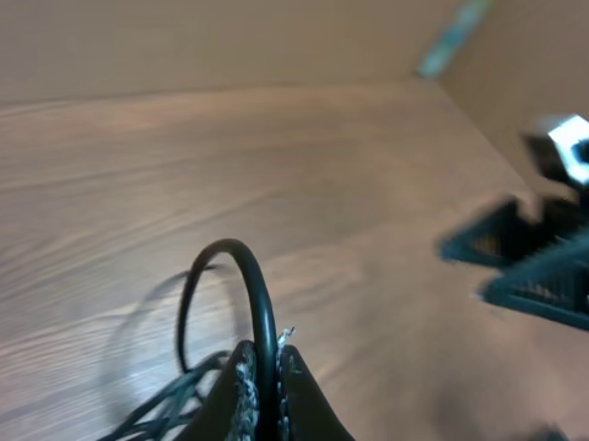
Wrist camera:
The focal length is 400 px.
The distance between the camera and the surface at <88, 173> comes out to 0.566 m.
The surface at <27, 251> and the surface at <300, 292> are 0.359 m apart.
The distance between the camera and the surface at <16, 203> comes out to 0.504 m.
Measured point to point, the surface at <16, 203> and the surface at <88, 173> are 0.102 m apart.
Of the surface at <27, 251> and the surface at <300, 292>, the camera is farther from the surface at <300, 292>.
